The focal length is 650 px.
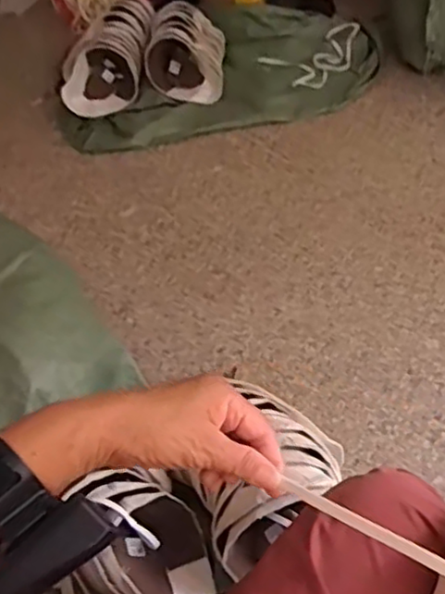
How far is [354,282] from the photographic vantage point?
1.227 metres

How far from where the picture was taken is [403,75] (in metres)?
1.647

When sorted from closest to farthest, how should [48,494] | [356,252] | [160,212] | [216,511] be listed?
[48,494]
[216,511]
[356,252]
[160,212]

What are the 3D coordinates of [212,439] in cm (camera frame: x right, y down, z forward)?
(-0.6, 9.2, 41.4)

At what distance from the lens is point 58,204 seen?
4.981ft

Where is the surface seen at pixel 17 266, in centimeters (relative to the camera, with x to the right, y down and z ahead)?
(-28.6, -3.5, 101.5)

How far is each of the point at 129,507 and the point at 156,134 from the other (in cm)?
107.3

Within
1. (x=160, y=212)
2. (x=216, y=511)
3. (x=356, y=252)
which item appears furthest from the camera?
(x=160, y=212)

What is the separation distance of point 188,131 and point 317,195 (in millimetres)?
396

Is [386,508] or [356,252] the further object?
[356,252]

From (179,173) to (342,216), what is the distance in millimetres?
397

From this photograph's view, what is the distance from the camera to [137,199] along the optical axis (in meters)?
1.501

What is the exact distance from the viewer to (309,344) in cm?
113.4

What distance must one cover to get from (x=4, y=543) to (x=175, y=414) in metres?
0.119

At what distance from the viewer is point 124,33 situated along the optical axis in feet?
5.972

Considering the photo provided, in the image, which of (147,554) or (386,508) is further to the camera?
(147,554)

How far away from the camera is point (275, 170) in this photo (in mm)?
1508

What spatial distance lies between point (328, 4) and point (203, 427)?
1829 mm

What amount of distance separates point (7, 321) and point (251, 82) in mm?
1049

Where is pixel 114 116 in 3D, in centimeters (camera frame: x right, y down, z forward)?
(-24.8, -42.0, 174.3)

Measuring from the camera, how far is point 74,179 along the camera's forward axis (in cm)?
158.7

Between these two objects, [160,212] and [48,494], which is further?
[160,212]

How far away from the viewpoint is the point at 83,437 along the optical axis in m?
0.385
